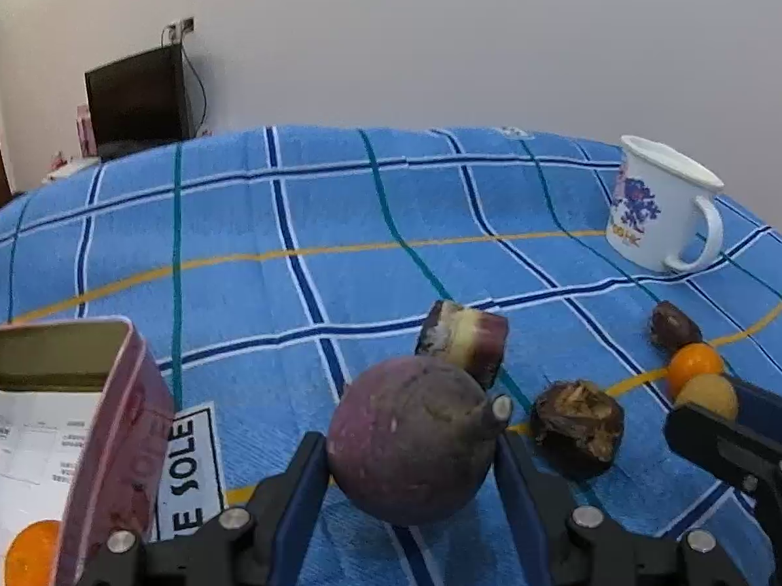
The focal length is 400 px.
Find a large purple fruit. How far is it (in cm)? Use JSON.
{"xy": [413, 430], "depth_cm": 9.6}
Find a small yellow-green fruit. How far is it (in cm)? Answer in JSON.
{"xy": [711, 392], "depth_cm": 11.0}
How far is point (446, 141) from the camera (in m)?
0.313
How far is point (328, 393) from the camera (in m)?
0.171
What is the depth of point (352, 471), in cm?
10.0
